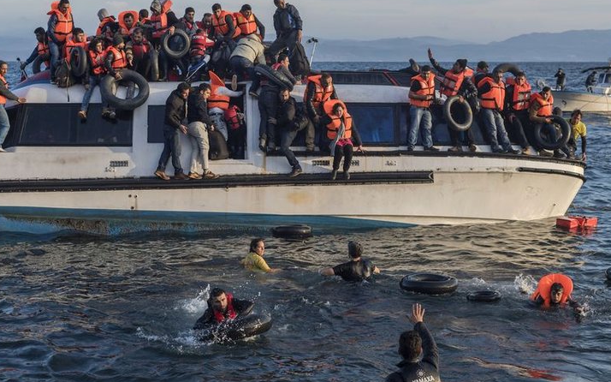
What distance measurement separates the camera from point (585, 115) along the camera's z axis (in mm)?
52988

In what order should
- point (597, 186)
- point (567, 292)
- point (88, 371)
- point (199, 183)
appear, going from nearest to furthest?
point (88, 371) < point (567, 292) < point (199, 183) < point (597, 186)

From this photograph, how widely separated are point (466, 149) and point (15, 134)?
28.2ft

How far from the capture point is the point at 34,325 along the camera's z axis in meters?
12.5

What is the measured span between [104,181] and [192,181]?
62.8 inches

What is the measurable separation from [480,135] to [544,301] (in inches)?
205

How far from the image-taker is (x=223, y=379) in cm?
1077

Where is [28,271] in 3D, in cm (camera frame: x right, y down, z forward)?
(-459, 134, 1503)

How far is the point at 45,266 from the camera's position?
15332 mm

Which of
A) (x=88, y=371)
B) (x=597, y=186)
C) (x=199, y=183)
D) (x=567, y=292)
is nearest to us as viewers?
(x=88, y=371)

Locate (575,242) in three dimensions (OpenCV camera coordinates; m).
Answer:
(5.24, 1.00, 17.77)

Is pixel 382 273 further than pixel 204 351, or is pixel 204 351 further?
pixel 382 273

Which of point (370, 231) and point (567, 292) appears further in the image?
point (370, 231)

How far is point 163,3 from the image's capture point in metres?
19.9

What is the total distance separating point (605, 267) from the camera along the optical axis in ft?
53.1

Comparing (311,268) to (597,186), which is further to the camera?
(597,186)

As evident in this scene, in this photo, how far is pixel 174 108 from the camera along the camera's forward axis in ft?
54.1

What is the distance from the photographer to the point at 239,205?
55.6ft

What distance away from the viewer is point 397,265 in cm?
1559

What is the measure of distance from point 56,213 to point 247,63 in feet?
15.4

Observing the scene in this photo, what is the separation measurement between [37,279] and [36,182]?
2539 mm

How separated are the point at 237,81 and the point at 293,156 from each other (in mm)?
2093

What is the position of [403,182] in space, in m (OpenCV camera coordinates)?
(1.84, -0.15, 17.10)
